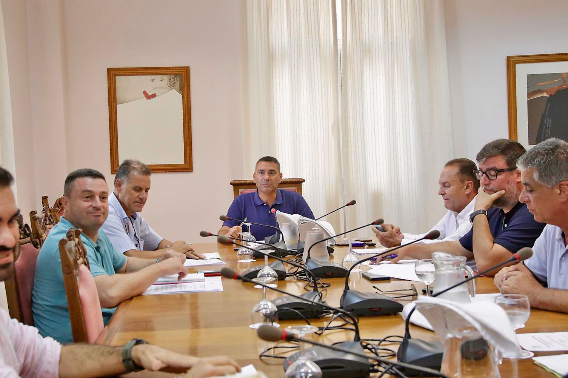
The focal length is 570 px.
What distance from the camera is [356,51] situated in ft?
19.3

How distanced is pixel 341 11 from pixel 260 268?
405 centimetres

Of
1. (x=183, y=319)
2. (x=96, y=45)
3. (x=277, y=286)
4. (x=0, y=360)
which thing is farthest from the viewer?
(x=96, y=45)

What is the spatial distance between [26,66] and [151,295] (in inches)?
158

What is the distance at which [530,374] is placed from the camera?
1224mm

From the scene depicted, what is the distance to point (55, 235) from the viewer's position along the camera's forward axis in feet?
7.66

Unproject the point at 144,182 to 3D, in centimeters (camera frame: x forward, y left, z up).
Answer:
(386, 93, 4)

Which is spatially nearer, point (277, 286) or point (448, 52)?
point (277, 286)

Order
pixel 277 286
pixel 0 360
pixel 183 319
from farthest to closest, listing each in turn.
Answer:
pixel 277 286 → pixel 183 319 → pixel 0 360

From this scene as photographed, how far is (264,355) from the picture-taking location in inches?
56.7

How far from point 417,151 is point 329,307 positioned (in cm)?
471

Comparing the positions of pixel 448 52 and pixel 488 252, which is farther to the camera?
pixel 448 52

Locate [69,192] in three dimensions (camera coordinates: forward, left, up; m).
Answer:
(2.69, 1.00, -0.02)

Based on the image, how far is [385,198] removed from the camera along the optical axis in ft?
19.5

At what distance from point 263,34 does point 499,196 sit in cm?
364

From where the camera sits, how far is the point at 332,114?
5.95 metres

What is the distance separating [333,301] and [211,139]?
4.09 m

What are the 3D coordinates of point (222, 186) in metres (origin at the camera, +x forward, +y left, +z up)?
(5.93, 0.63, 0.02)

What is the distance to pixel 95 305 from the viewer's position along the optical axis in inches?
79.0

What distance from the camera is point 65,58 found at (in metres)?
5.77

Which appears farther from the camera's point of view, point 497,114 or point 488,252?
point 497,114

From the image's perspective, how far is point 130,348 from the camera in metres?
1.36

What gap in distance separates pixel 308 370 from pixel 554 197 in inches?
51.0
